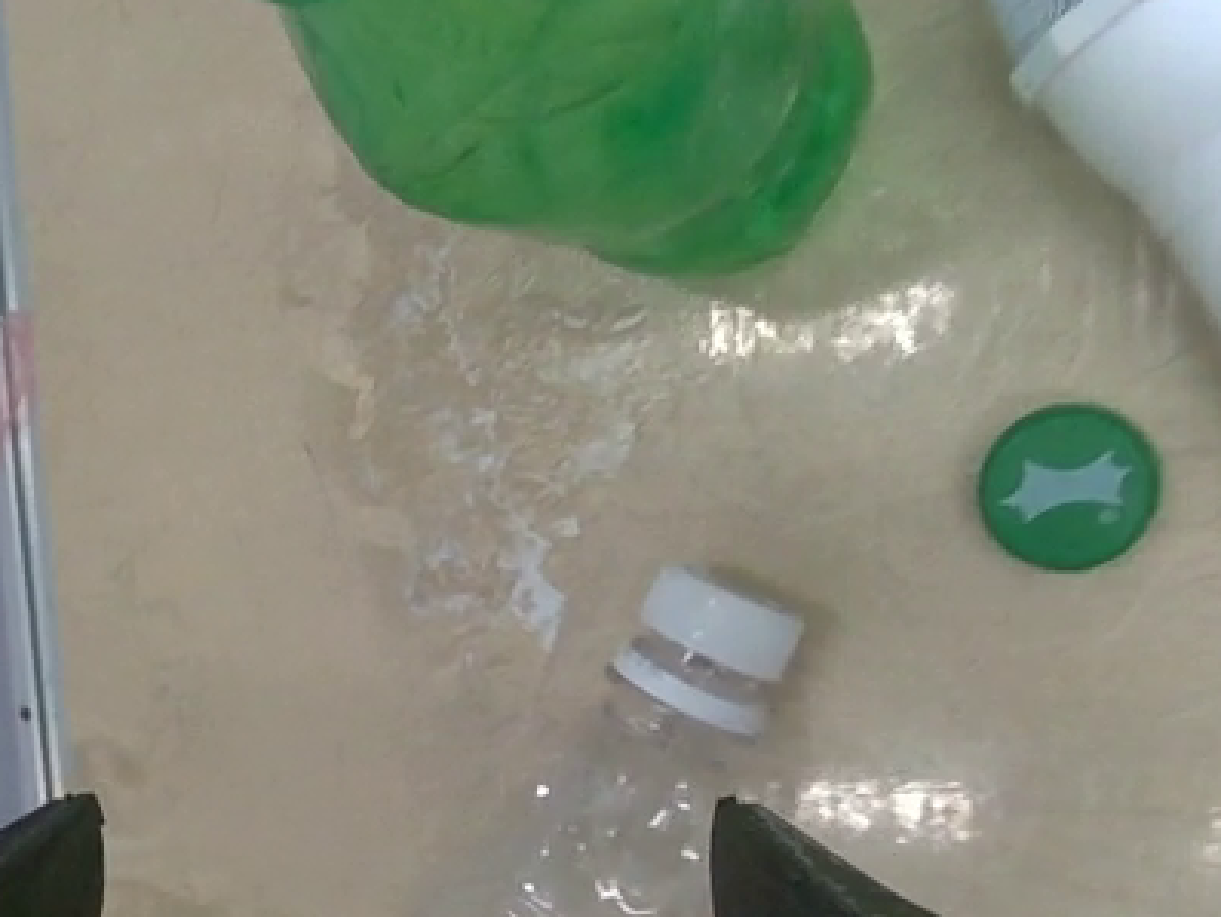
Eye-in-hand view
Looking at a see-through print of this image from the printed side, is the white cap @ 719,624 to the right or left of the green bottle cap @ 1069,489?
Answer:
left
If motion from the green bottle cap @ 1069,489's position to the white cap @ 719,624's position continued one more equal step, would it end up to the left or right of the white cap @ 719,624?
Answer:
left
